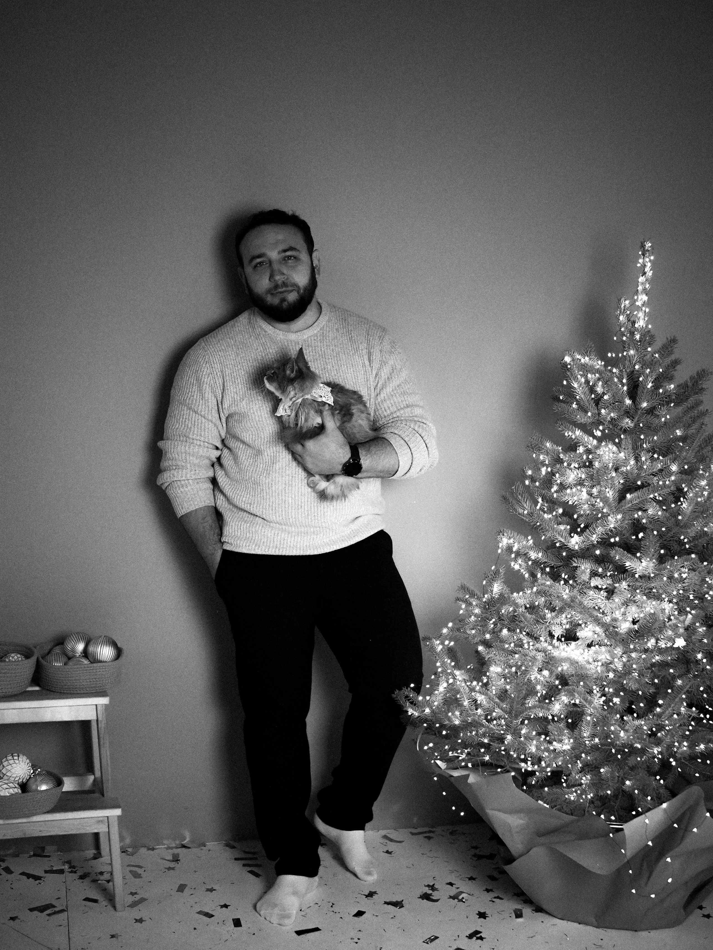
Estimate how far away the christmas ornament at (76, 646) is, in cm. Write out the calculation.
Edge pixels: (64, 640), (90, 640)
Actual size ≈ 6.7 cm
Size in pixels = 90 - 64 = 26 px
Focal length ≈ 1370 px
Distance from the camera = focal length × actual size / size in pixels = 1370 × 6.7 / 26 = 353.0 cm
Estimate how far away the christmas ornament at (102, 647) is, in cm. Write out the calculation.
Edge pixels: (86, 650), (119, 650)
Actual size ≈ 8.4 cm
Size in pixels = 119 - 86 = 33 px
Distance from the camera = focal length × actual size / size in pixels = 1370 × 8.4 / 33 = 348.7 cm
